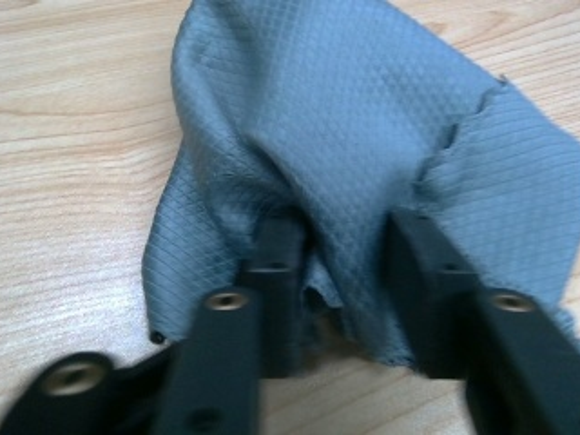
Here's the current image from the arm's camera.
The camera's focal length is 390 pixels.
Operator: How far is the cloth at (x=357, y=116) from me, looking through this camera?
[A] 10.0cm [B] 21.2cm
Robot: A
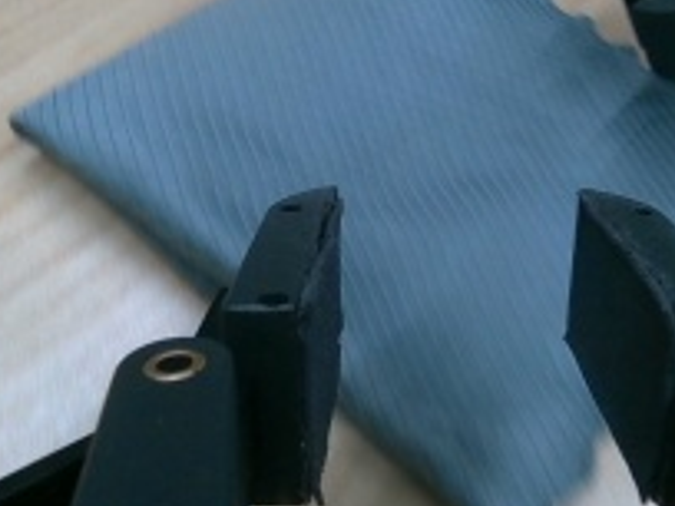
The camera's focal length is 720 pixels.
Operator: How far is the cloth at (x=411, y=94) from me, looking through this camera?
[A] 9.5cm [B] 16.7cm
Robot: B
